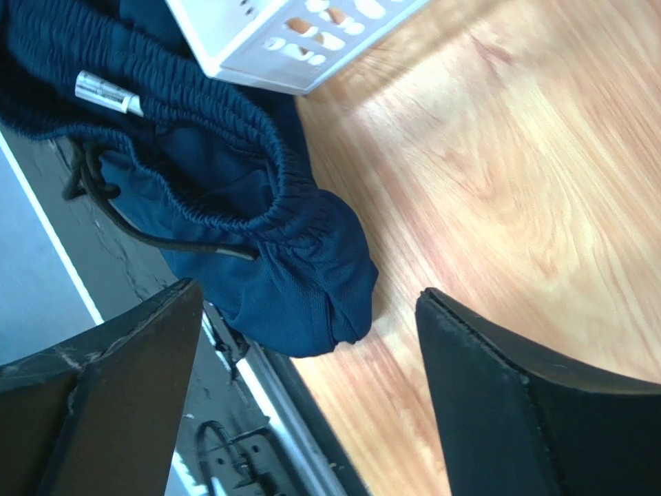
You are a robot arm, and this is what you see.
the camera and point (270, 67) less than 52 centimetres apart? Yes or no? yes
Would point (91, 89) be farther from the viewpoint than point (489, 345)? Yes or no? yes
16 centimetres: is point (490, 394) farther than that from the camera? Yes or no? no
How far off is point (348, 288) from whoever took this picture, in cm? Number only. 24.4
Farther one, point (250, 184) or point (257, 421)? point (257, 421)
